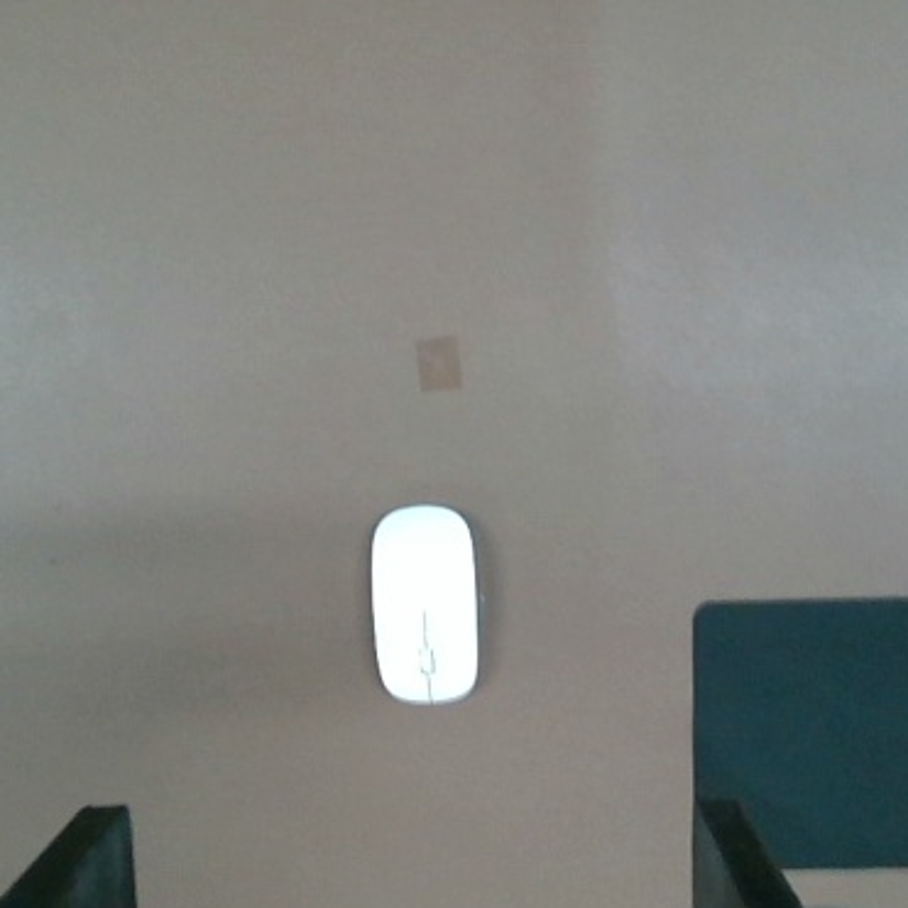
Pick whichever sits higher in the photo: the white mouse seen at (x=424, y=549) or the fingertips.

The white mouse seen at (x=424, y=549)

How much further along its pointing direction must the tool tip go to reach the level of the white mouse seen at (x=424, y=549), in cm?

37.7 centimeters

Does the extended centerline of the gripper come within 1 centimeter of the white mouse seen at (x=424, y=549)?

No

